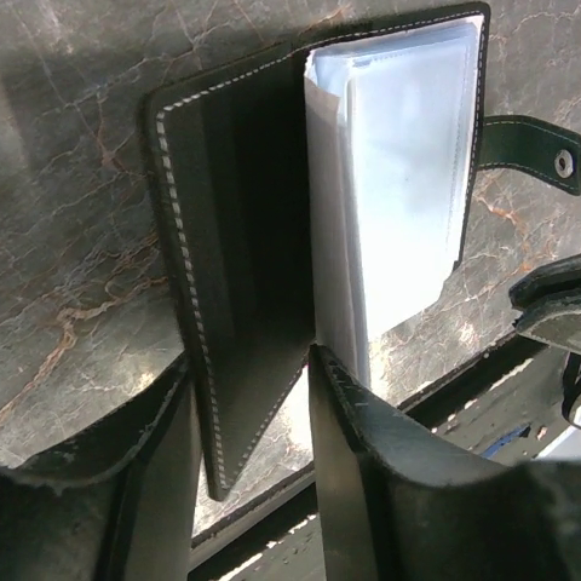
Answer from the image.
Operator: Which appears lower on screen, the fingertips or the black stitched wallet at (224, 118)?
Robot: the fingertips
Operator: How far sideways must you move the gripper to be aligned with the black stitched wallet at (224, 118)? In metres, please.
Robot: left by 0.006
